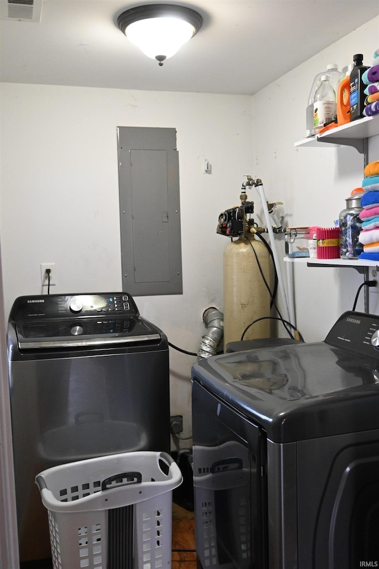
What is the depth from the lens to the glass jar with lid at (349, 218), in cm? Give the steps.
Edge pixels: (353, 189), (351, 259)
True size parallel to the image plane ≈ 24.8 cm
Size in the image = √((353 − 351)² + (259 − 189)²) = 70 px
Focal length ≈ 500 px
Depth = focal length × true size ÷ size in the image = 500 × 24.8 ÷ 70 = 177.1 cm
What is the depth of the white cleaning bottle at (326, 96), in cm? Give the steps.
Edge pixels: (328, 64), (317, 131)
True size parallel to the image plane ≈ 27.9 cm
Size in the image = √((328 − 317)² + (131 − 64)²) = 68 px
Depth = focal length × true size ÷ size in the image = 500 × 27.9 ÷ 68 = 205.1 cm
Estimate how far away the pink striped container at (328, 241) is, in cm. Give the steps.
Edge pixels: (328, 227), (328, 259)
True size parallel to the image plane ≈ 12.0 cm
Size in the image = 259 − 227 = 32 px
Depth = focal length × true size ÷ size in the image = 500 × 12.0 ÷ 32 = 187.5 cm
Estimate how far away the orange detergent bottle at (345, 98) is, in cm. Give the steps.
Edge pixels: (346, 67), (342, 125)
True size parallel to the image plane ≈ 20.9 cm
Size in the image = √((346 − 342)² + (125 − 67)²) = 58 px
Depth = focal length × true size ÷ size in the image = 500 × 20.9 ÷ 58 = 180.2 cm
